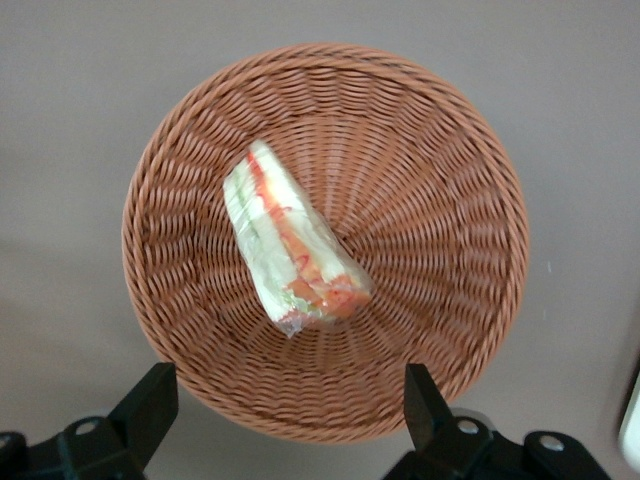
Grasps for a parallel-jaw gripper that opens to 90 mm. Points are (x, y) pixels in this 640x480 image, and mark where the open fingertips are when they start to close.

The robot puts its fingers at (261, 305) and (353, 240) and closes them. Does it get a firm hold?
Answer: Yes

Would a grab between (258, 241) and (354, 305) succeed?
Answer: No

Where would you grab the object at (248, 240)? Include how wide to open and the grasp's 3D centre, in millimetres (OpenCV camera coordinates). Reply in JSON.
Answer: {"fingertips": [[251, 294], [340, 228]], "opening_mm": 67, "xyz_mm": [-16, 10, 229]}

